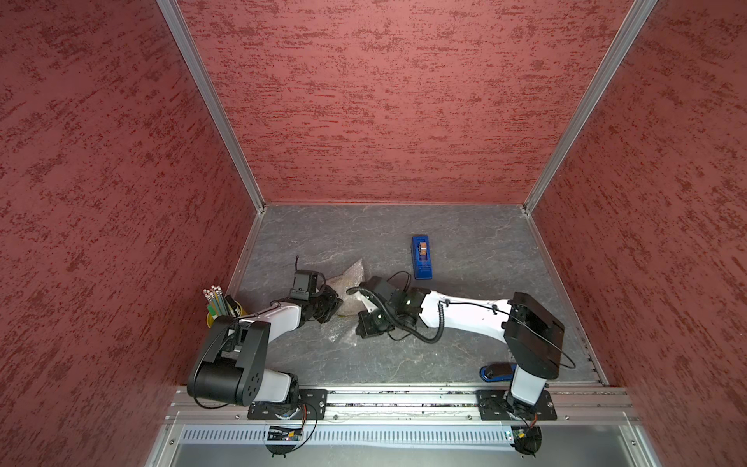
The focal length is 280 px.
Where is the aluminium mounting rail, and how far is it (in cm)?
(344, 405), 76.7 cm
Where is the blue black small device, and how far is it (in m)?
(495, 371), 0.767 m
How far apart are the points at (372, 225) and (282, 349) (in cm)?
55.8
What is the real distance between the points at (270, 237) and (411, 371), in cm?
71.8
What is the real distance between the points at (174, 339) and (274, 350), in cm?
26.2
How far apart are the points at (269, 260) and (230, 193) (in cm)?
28.8
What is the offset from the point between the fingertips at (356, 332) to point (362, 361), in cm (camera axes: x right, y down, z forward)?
1.5, 9.4, 2.5
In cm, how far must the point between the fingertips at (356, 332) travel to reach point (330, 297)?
12.7
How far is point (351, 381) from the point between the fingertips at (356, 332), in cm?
13.4
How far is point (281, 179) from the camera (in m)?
1.17
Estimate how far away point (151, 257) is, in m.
0.69
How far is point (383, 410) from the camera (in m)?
0.75
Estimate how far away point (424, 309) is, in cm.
58.7
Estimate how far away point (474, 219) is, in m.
1.19
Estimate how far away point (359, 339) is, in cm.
87.1
